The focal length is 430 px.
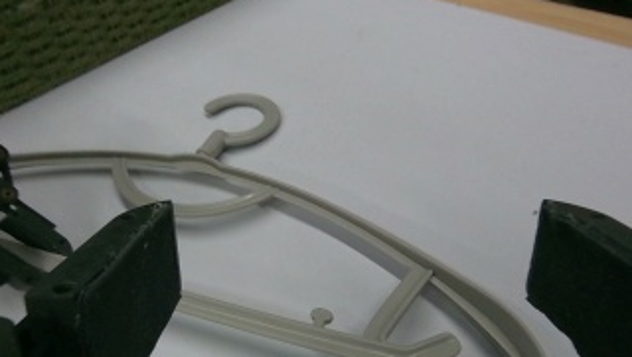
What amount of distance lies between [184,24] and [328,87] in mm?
201

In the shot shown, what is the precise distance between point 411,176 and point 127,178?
18.6 cm

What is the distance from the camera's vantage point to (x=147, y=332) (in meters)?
0.080

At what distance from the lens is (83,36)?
38.7cm

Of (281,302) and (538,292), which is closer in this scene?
(538,292)

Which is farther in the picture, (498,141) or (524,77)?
(524,77)

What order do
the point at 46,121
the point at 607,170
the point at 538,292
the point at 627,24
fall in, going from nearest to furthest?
the point at 538,292
the point at 607,170
the point at 46,121
the point at 627,24

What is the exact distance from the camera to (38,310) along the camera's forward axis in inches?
2.39

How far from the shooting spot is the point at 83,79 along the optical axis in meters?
0.394

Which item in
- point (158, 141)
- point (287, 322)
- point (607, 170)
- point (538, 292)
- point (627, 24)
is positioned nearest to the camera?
point (538, 292)

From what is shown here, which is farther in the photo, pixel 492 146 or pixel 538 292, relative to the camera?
pixel 492 146

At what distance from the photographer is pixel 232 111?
339 millimetres

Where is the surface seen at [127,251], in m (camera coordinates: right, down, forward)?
(-0.033, 0.013, 0.073)

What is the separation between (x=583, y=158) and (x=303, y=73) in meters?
0.217

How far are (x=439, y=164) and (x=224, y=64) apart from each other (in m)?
0.219

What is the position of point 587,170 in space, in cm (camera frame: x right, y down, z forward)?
(16.6, -0.5, 26.2)

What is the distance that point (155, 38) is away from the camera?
0.436 m

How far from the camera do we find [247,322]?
0.673 ft

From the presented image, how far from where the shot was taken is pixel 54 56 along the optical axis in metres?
0.375

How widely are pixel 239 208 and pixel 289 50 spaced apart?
0.191m

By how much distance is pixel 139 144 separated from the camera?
32.0cm

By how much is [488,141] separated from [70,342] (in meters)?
0.277

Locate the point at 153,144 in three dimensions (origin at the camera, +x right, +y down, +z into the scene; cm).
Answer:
(-12.1, -2.5, 31.8)
